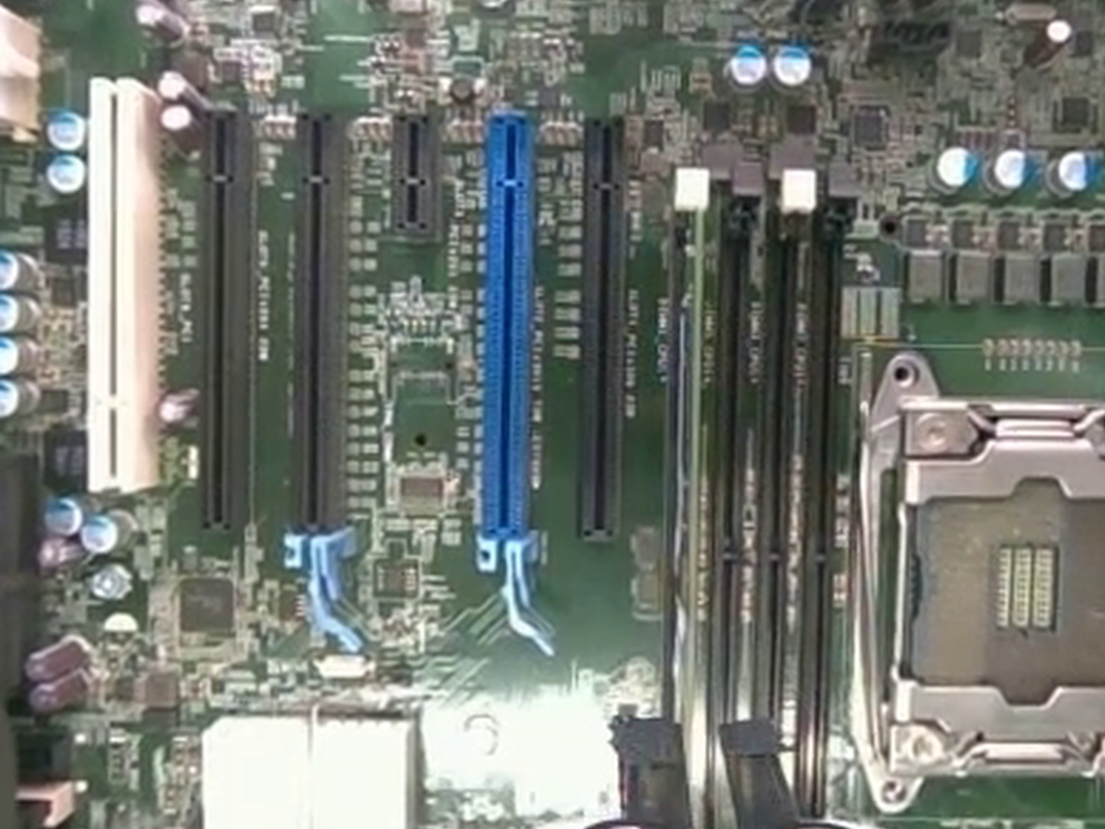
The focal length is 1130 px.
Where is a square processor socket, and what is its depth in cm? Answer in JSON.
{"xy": [1029, 613], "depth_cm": 25.1}
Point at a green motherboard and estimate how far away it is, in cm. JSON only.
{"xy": [326, 685], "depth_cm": 25.1}
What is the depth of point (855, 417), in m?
0.250
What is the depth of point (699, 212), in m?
0.230
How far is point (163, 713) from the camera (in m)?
0.249
